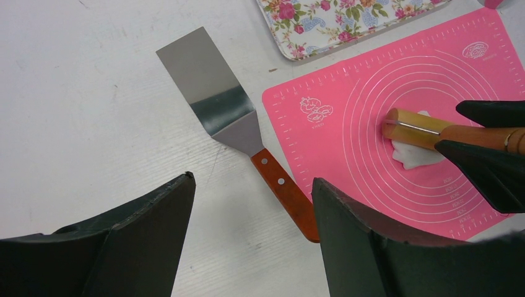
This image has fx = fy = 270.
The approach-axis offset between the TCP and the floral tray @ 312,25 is 11.4 in.
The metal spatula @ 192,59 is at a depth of 13.8 in.
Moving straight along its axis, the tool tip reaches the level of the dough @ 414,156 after 5.8 in.
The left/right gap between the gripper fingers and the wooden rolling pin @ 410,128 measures 7.0 in right.
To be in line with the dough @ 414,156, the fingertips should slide 8.4 in right.
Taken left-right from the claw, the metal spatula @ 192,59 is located 3.4 in left.
